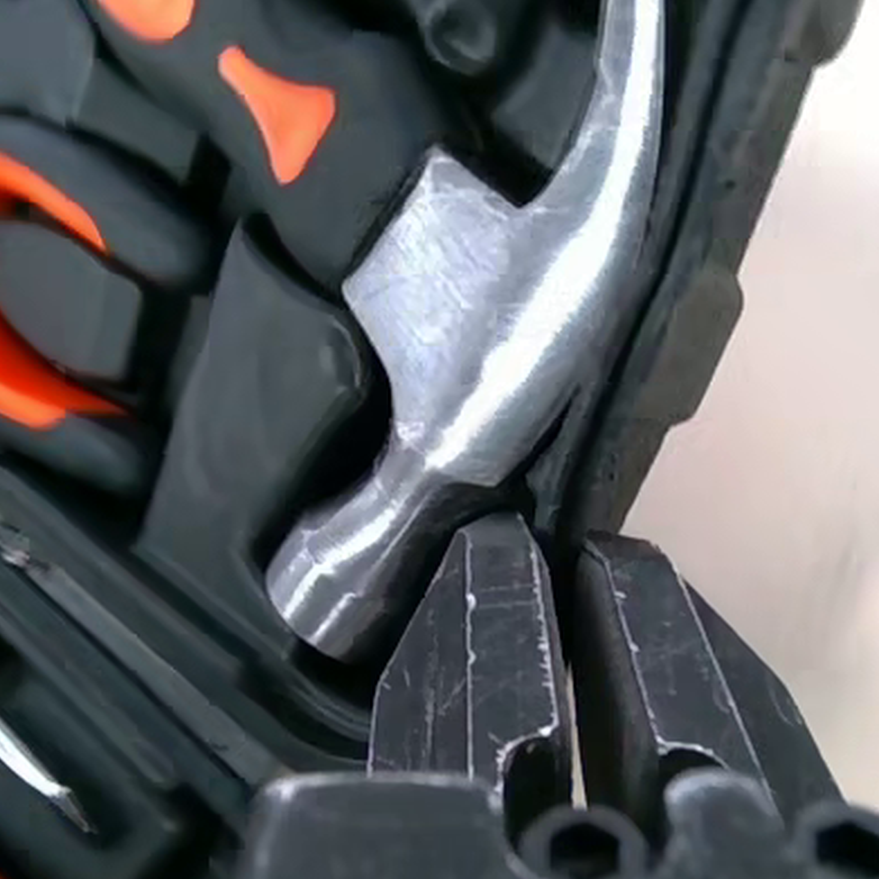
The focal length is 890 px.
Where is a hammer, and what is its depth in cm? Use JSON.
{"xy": [497, 367], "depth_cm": 8.3}
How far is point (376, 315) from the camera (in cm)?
8.9
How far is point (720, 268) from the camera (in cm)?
7.6
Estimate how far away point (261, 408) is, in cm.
9.9
